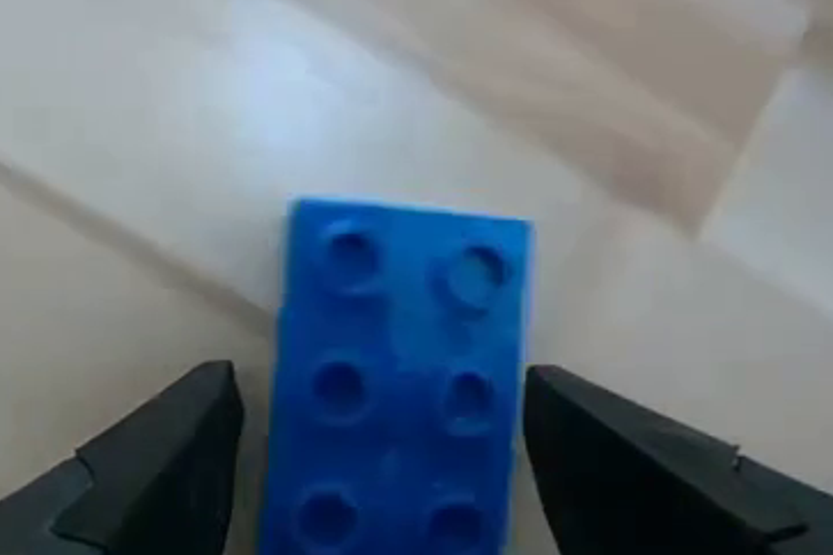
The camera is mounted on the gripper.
(1) Robot, how far are your fingertips from the long blue block at x=391, y=420?
Solution: roughly 11 millimetres
